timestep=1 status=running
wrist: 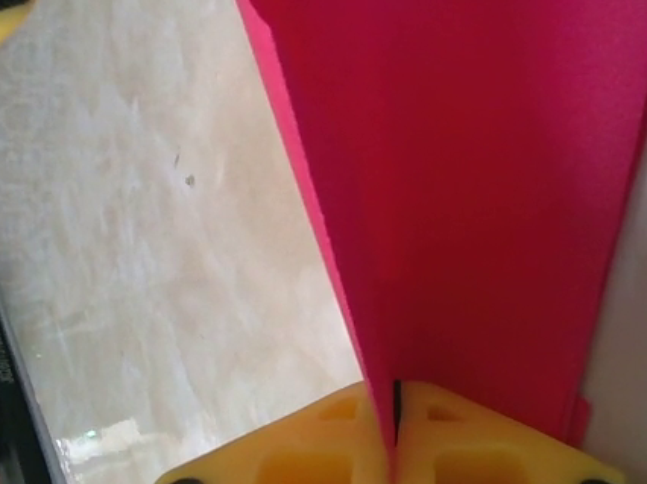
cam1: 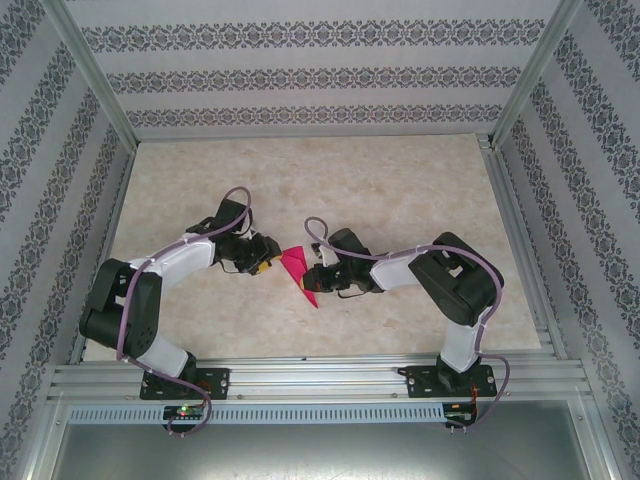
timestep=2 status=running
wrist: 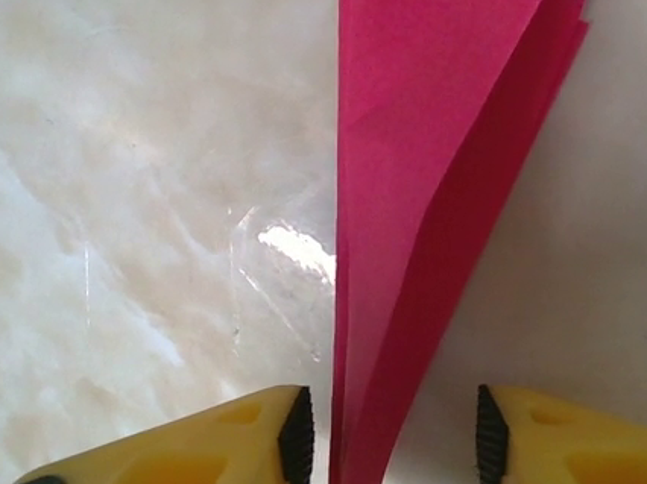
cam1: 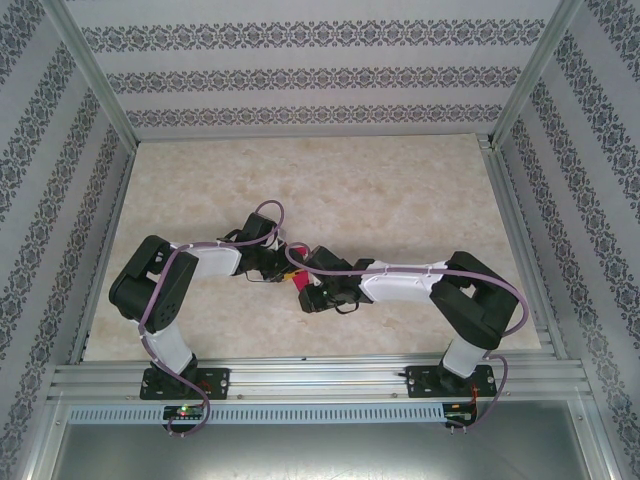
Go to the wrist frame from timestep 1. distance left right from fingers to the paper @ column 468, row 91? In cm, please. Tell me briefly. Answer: Should be 1.0 centimetres right.
